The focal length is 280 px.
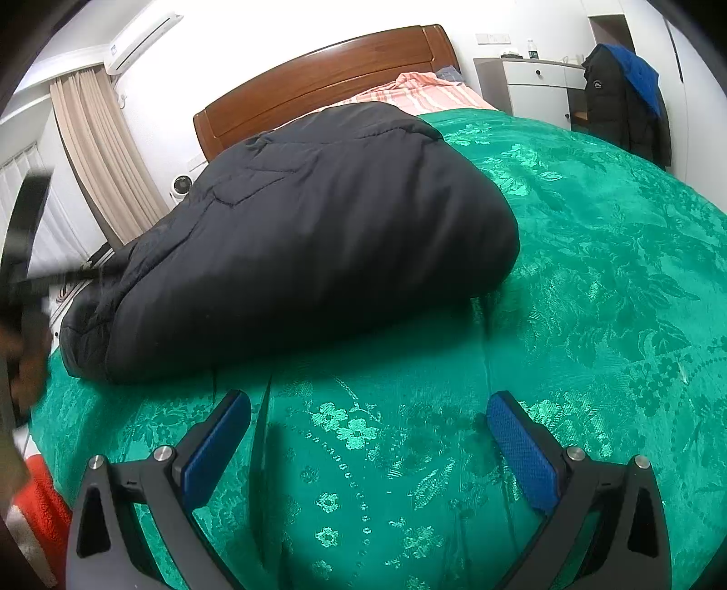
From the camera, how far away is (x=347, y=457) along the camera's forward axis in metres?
0.112

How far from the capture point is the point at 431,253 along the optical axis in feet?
0.348

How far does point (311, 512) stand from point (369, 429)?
0.048 m

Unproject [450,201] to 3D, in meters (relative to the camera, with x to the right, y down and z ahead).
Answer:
(0.033, -0.042, 0.101)

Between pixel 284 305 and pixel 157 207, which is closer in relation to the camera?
pixel 284 305

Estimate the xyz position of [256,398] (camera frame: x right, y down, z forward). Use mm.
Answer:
(-63, 52, 147)

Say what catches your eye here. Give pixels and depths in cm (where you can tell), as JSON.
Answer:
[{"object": "green patterned bedspread", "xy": [591, 272], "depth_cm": 12.3}, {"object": "dark puffy jacket", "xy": [309, 236], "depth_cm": 10.4}, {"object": "white cabinet", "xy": [536, 91]}, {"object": "wooden headboard", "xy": [327, 68]}]

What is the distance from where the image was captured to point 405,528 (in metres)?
0.084

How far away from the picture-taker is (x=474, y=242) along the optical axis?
0.343 ft

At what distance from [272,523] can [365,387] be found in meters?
0.084

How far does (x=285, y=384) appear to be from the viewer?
0.148 metres

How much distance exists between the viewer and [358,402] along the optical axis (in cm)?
13.0

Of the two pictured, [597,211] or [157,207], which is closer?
[597,211]

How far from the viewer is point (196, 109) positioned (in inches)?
55.34

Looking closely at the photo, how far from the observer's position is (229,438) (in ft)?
0.298

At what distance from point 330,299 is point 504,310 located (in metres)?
0.088

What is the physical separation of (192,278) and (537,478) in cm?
15.6

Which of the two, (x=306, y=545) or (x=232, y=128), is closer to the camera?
(x=306, y=545)
